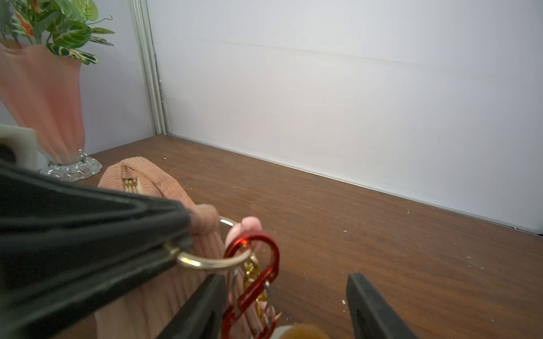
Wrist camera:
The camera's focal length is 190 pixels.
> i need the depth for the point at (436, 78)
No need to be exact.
40 centimeters
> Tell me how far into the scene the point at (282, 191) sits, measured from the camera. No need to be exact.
48 centimeters
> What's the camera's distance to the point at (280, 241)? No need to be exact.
34 centimeters
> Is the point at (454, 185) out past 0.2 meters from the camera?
yes
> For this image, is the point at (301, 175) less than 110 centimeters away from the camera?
yes
